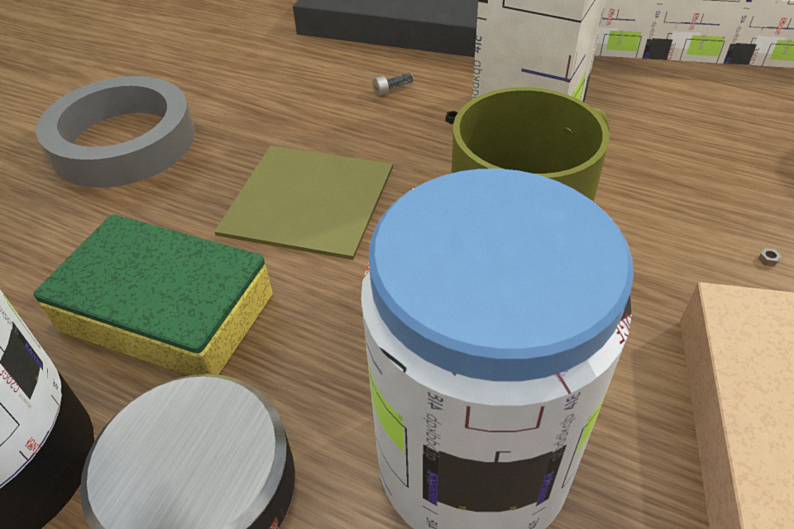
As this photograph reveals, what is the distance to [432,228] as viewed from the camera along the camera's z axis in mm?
209

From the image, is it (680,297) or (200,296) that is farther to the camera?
(680,297)

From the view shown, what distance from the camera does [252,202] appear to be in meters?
0.430

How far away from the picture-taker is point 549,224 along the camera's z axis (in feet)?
0.684

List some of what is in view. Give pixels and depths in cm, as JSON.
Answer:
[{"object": "bolt", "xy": [389, 83], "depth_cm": 51.2}, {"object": "sponge", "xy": [157, 295], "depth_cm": 33.8}]

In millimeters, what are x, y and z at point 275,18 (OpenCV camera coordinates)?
(-113, -230, 613)

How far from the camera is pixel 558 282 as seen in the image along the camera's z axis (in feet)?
0.629

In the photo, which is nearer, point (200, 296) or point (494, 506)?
point (494, 506)

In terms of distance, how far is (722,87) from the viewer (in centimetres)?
51.3

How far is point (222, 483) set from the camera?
26.5 cm

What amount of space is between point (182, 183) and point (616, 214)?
11.41 inches

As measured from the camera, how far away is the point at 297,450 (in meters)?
0.312

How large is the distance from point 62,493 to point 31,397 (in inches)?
2.20

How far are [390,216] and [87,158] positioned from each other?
0.999ft

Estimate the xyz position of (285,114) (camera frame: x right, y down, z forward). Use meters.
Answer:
(-0.086, -0.115, 0.504)

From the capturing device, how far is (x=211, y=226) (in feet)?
1.378

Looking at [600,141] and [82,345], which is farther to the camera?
[82,345]

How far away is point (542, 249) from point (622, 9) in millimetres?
396
